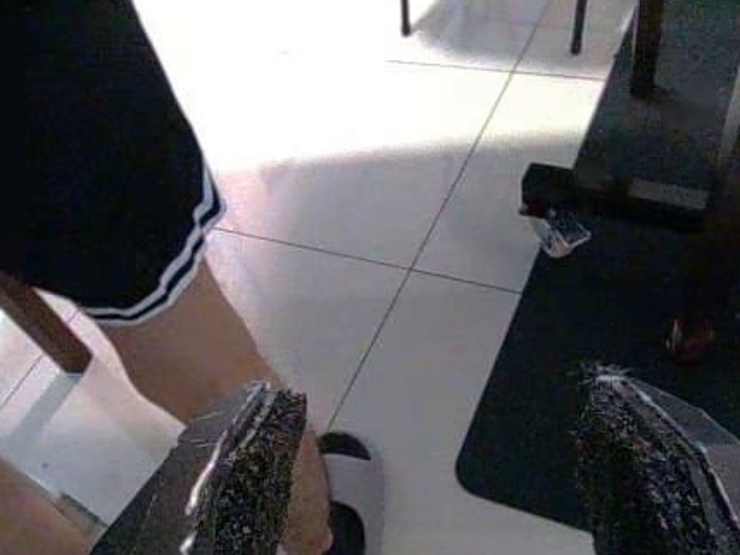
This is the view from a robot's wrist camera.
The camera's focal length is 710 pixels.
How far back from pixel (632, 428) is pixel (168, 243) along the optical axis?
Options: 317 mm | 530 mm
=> 317 mm
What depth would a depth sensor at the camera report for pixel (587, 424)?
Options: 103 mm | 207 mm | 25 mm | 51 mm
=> 103 mm
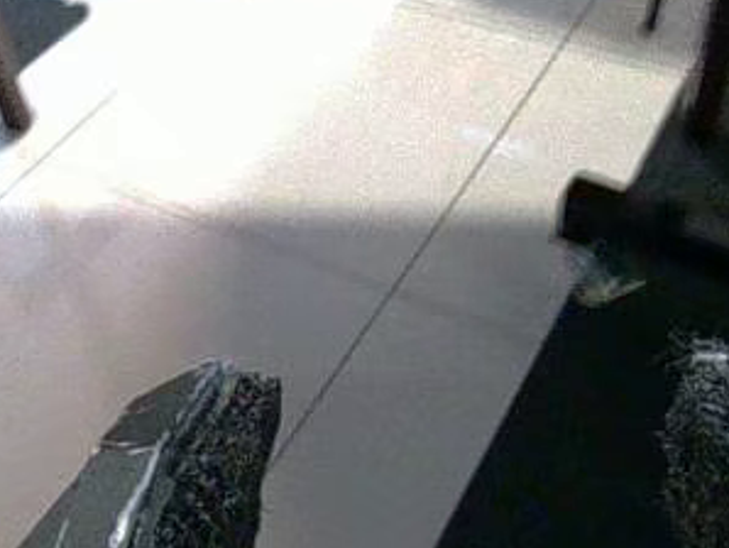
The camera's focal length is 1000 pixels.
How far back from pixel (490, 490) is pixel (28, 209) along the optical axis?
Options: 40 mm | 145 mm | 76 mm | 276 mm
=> 276 mm
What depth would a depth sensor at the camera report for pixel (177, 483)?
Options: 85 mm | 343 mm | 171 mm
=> 85 mm
